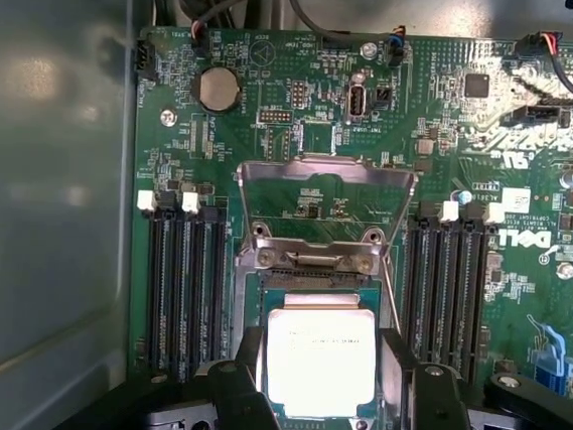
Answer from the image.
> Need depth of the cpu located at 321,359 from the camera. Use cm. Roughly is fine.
Its depth is about 14 cm.
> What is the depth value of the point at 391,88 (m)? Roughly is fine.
Estimated at 0.18 m.
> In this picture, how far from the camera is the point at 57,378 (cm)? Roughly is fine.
Somewhere near 14 cm.
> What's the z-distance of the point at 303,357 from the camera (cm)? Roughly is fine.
The depth is 14 cm.
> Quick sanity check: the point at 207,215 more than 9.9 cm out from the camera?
Yes.
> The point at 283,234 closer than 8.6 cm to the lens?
No.
